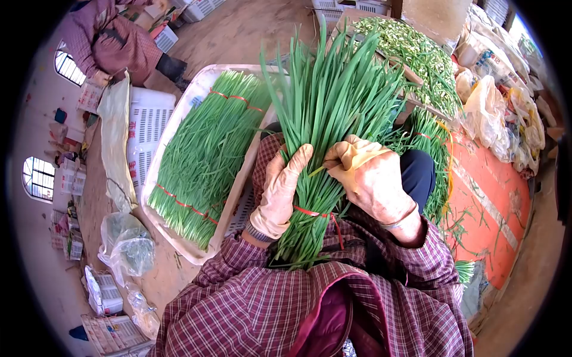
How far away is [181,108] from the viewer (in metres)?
0.633

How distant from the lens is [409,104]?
20.42 inches

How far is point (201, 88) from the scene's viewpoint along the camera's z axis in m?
0.694

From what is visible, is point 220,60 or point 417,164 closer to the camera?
point 417,164

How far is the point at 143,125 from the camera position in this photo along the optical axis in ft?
2.233

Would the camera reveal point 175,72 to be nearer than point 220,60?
Yes

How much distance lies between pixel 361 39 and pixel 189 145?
661mm

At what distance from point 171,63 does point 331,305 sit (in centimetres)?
152.1

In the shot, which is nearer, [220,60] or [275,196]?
[275,196]

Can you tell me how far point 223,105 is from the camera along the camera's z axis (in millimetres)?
595

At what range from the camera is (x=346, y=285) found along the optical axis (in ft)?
0.643

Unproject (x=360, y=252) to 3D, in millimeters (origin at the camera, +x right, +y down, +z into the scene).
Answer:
(140, 147, 331)

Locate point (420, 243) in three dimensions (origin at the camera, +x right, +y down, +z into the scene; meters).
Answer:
(0.187, 0.092, 0.205)

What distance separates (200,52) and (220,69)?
119.1cm

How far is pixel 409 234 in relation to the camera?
202 millimetres

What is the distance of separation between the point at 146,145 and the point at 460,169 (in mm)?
1590

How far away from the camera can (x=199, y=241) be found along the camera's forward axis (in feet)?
1.707

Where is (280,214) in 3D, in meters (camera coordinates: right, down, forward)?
(-0.016, 0.050, 0.261)

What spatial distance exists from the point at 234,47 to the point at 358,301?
166.9 centimetres

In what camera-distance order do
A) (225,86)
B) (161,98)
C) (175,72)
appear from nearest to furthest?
(225,86), (161,98), (175,72)

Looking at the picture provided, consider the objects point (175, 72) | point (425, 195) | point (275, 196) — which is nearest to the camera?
point (275, 196)

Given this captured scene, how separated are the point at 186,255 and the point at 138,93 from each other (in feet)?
2.600

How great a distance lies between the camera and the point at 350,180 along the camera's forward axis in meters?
0.196
